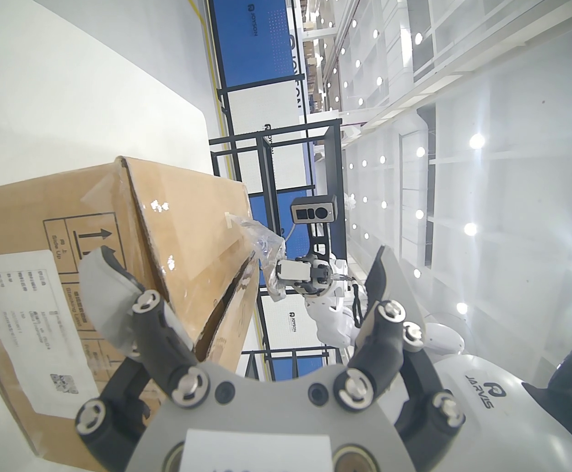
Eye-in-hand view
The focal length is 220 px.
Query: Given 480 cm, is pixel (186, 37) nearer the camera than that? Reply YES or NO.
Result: YES.
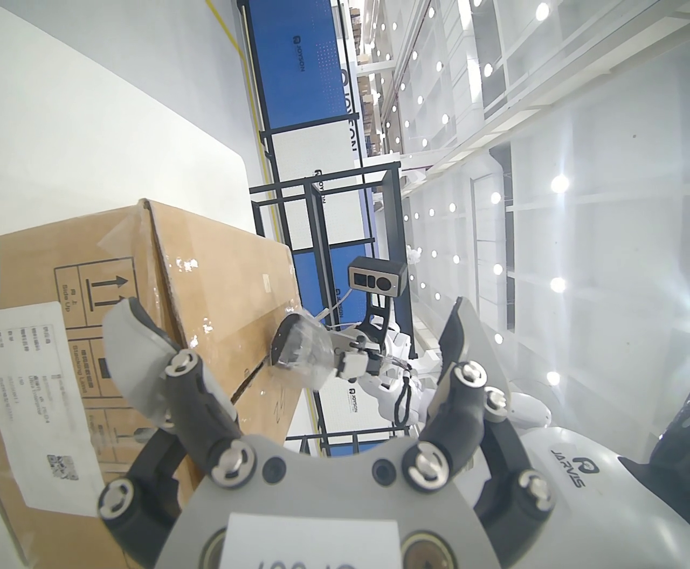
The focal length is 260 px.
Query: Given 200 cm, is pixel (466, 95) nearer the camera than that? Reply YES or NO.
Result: NO.
